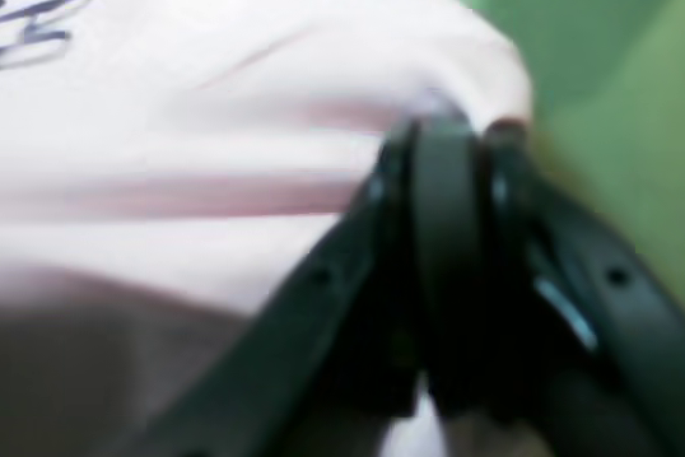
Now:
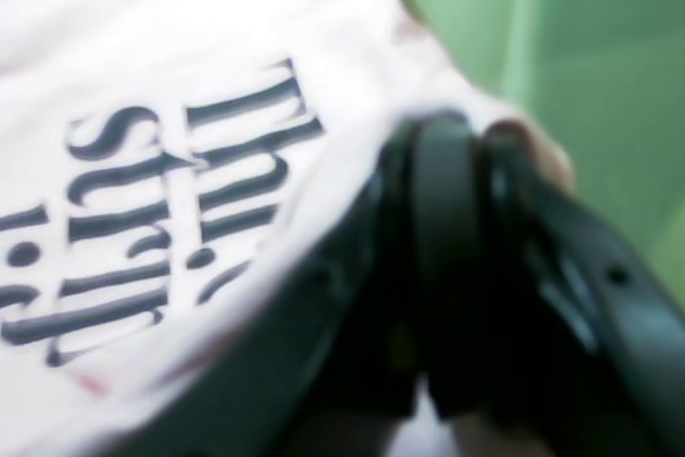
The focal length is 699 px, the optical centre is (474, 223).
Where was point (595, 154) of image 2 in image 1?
out of view
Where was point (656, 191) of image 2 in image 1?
[624, 13]
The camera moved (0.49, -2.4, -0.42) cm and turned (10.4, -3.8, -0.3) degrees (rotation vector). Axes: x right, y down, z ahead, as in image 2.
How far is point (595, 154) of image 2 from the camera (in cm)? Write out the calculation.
In image 1: out of view, so can't triangulate
Estimated depth ≈ 37.8 cm
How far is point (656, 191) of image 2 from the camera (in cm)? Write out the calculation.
In image 1: (624, 13)
Lens distortion: small
Without the rotation = (624, 13) rotated by (-10.4, 3.8, 0.3) degrees = (668, 144)
Parallax in y = 144 − 191 = -47 px
Pixels from centre = 144 − 223 = -79 px
Depth = (focal length × move down − pixels from centre × move ahead) ÷ parallax = (699 × (-2.4) − (-79) × (-0.42)) ÷ (-47) = (-1677.6 − 33.18) ÷ (-47) = -1710.78 ÷ (-47) = 36.4 cm
